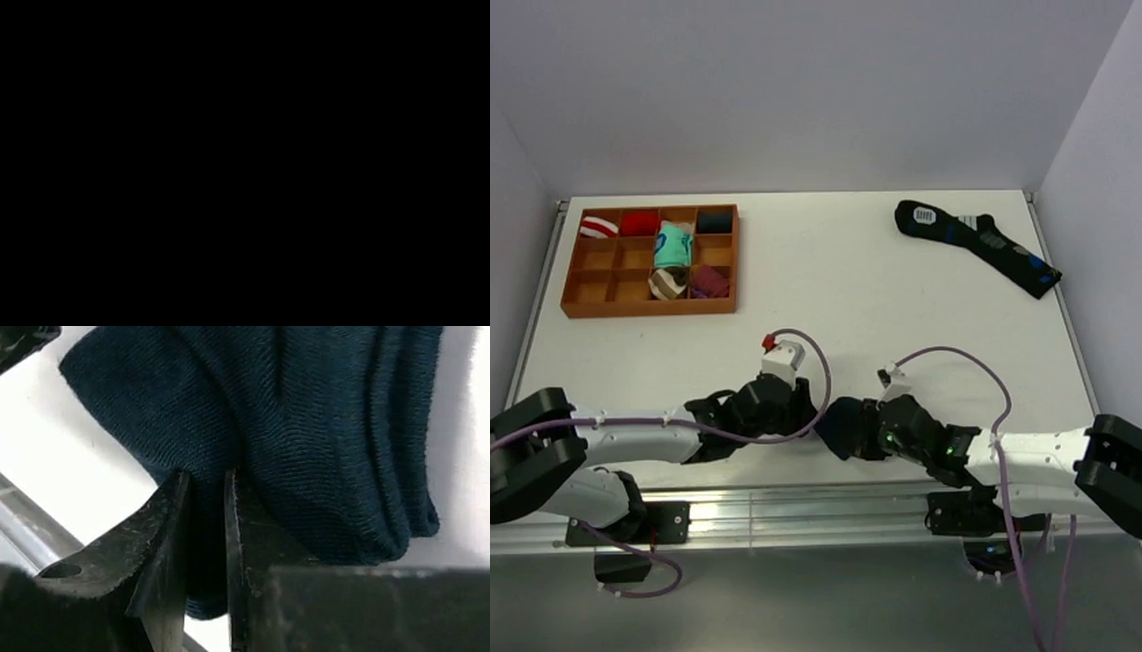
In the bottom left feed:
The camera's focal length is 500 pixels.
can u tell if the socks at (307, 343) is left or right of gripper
right
